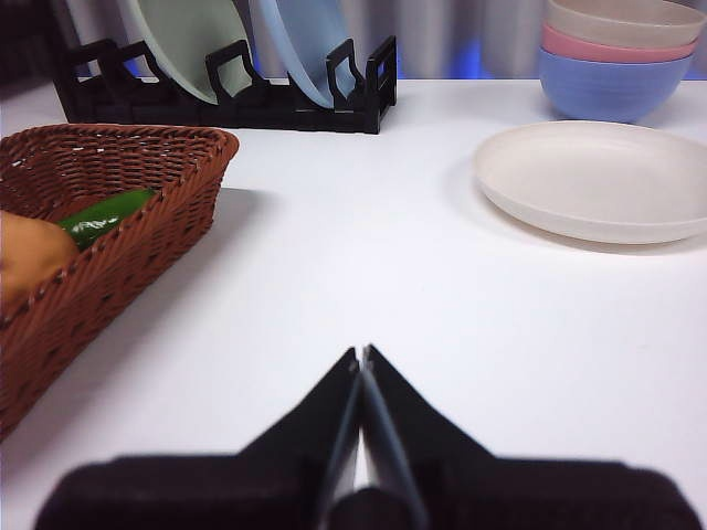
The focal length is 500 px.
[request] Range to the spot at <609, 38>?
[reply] 0.459 m.
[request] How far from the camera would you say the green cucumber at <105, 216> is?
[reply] 0.329 m.
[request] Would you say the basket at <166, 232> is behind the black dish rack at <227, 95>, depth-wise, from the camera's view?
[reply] Nope.
